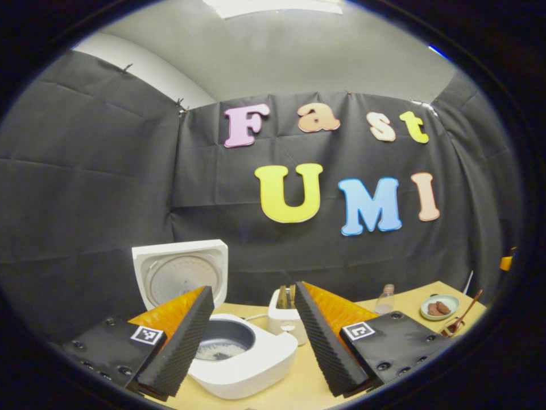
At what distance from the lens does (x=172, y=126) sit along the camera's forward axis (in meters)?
1.04

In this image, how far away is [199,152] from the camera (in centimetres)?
106.3

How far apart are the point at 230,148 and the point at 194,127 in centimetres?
39.8

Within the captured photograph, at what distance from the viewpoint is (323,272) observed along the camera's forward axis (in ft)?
2.80

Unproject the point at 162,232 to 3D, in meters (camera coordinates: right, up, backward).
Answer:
(-0.639, -0.181, -0.910)

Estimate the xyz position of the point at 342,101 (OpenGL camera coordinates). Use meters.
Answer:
(0.473, 0.749, -0.938)

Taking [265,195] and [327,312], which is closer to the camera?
[327,312]

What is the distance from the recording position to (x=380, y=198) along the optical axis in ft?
2.71

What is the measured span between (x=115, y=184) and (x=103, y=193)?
3.44 inches

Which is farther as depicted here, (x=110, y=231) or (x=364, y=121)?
(x=364, y=121)

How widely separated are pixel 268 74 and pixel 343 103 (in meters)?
1.96

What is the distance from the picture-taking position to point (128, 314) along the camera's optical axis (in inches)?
20.75

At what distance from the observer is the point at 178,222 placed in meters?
0.98

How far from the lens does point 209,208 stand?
968 mm

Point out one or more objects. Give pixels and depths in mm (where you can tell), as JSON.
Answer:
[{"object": "white rice cooker", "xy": [248, 364]}, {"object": "dark inner pot", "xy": [225, 341], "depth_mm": 407}]

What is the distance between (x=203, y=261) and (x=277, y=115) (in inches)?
40.23

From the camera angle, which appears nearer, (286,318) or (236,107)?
(286,318)

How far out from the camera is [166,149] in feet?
3.28
